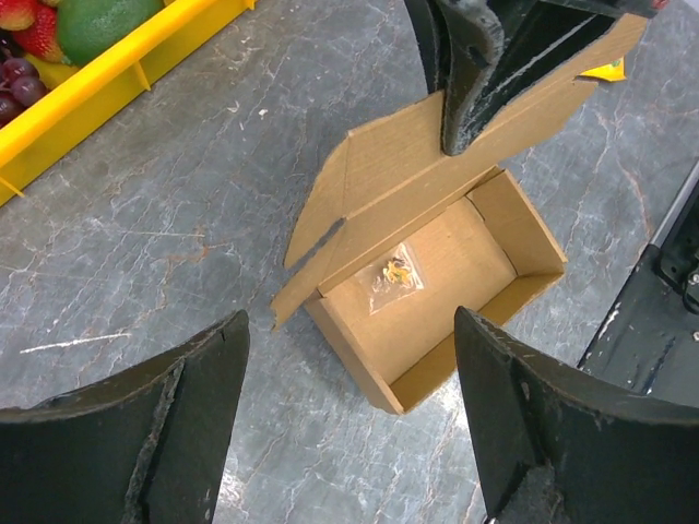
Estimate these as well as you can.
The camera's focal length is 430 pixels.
1. How far to the left or right of where the gripper is pointing is the red fruit at (37,40)?
A: 23.2 centimeters right B: 23.2 centimeters left
B
2. If I wanted my jaws lined up with the box at (387,190), how far would I slide sideways? Answer in cm.
1.7 centimeters right
3. In the direction the gripper is pointing, how far off is the red fruit at (37,40)?
A: 35.0 centimeters B: 24.9 centimeters
B
